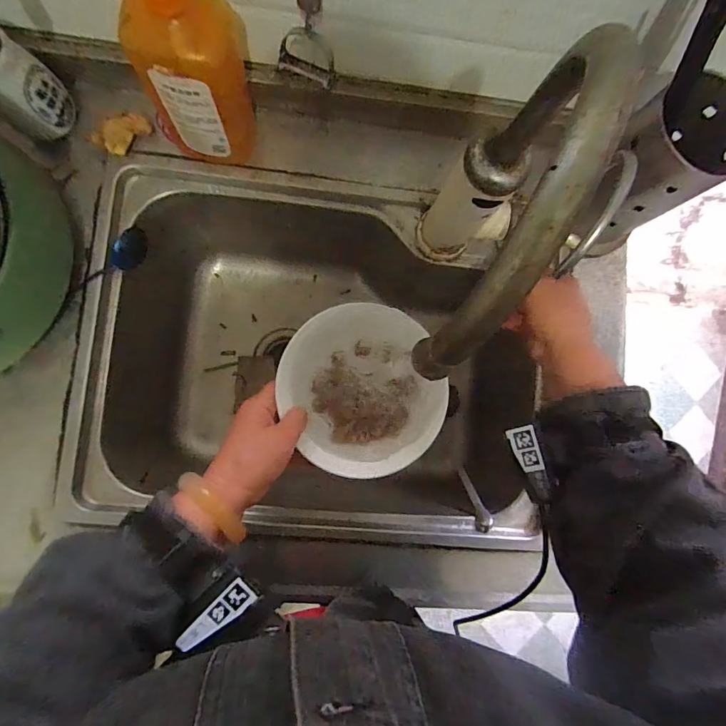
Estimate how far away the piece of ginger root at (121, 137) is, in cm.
48.6
